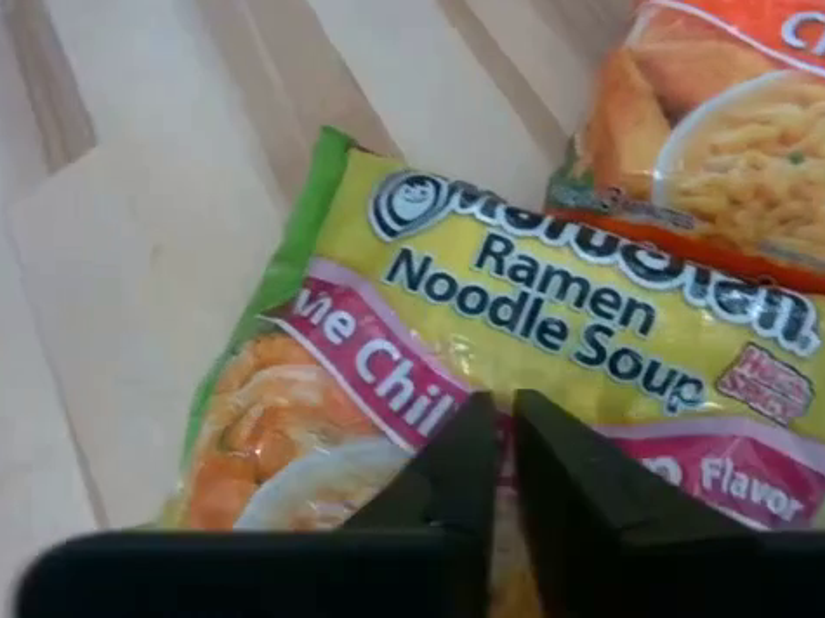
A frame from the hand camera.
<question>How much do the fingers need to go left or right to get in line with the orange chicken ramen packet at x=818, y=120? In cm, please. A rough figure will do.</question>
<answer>6cm right</answer>
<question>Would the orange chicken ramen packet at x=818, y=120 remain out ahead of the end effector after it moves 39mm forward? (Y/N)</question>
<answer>N</answer>
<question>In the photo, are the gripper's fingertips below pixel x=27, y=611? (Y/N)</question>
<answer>N</answer>
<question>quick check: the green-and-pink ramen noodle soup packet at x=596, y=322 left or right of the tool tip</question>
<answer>right</answer>
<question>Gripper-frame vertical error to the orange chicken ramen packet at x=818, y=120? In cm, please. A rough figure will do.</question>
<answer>5cm up</answer>
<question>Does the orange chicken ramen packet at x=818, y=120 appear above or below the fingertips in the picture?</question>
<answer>above</answer>
